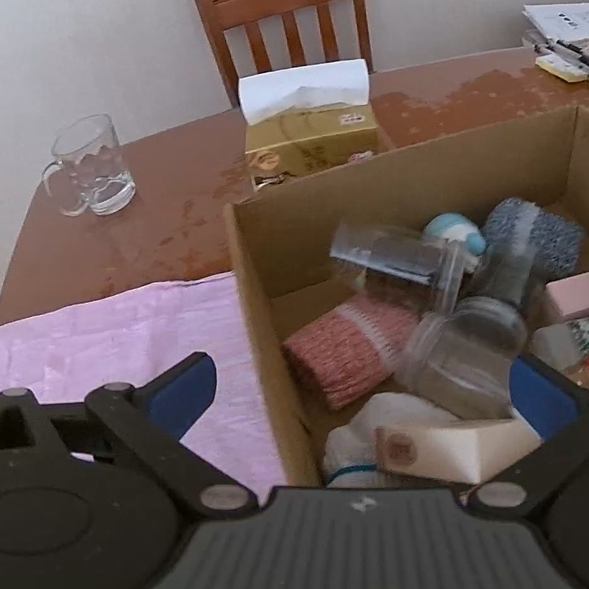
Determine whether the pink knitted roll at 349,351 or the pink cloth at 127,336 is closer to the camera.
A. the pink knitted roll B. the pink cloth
A
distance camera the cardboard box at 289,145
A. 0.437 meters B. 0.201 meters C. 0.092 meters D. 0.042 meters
A
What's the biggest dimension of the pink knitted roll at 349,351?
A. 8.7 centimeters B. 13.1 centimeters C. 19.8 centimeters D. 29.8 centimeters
A
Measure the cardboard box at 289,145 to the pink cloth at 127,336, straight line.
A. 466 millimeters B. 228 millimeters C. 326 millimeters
B
